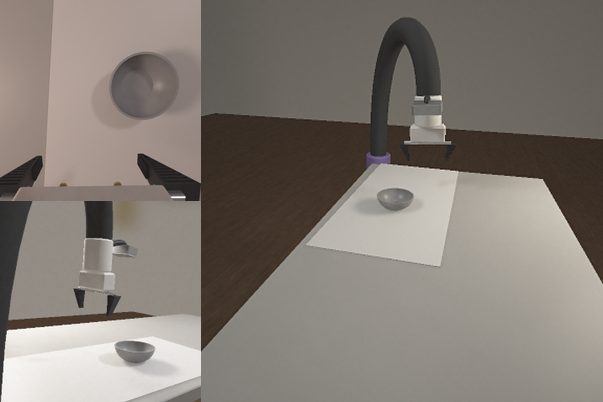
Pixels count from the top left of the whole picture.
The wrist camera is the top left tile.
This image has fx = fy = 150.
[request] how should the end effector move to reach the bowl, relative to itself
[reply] You'd move 8.8 cm to the right, 6.6 cm up and 10.1 cm forward.
